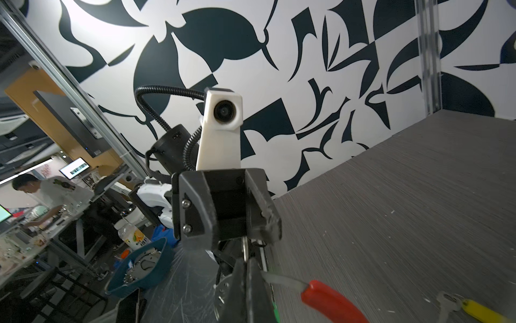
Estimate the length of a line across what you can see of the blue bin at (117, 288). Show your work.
Actual span ≈ 26.6 cm
Edge pixels: (107, 286), (173, 253)
Apparent span = √((173 - 107)² + (286 - 253)²) = 74 px
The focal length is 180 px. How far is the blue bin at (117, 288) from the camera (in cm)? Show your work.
Depth = focal length · actual span / apparent span = 180 · 26.6 / 74 = 64.7 cm
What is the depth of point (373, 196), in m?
0.487
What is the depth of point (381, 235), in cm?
40.3
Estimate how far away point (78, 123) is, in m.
0.584
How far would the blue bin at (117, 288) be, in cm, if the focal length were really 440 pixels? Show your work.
Depth = focal length · actual span / apparent span = 440 · 26.6 / 74 = 158.2 cm
